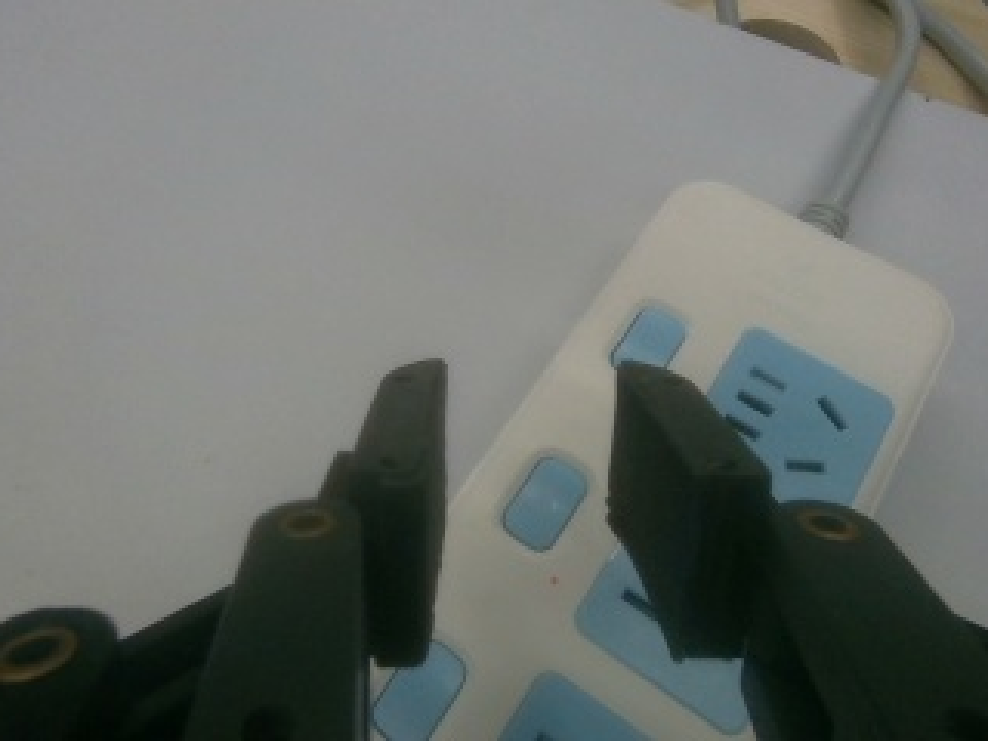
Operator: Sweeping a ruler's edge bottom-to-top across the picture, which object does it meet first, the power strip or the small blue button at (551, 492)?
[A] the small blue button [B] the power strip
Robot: [A] the small blue button
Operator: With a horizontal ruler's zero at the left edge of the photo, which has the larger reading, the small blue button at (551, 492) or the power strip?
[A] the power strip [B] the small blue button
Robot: [A] the power strip
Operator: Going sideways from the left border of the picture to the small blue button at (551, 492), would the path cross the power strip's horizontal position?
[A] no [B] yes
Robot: [A] no
